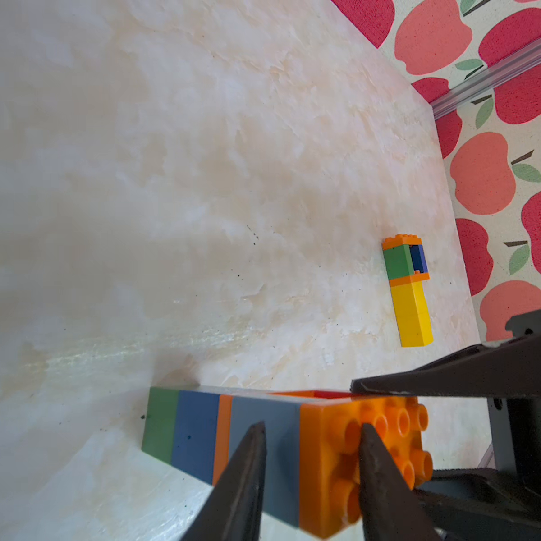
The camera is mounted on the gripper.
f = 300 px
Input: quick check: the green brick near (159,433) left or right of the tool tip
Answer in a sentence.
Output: Measured against the claw, the green brick near (159,433) lies left.
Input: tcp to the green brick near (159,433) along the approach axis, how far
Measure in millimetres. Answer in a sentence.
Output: Looking down the gripper's axis, the fingertips are behind the green brick near (159,433) by 42 mm.
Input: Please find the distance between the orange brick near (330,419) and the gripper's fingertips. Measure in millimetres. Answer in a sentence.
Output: The orange brick near (330,419) is located 12 mm from the end effector's fingertips.
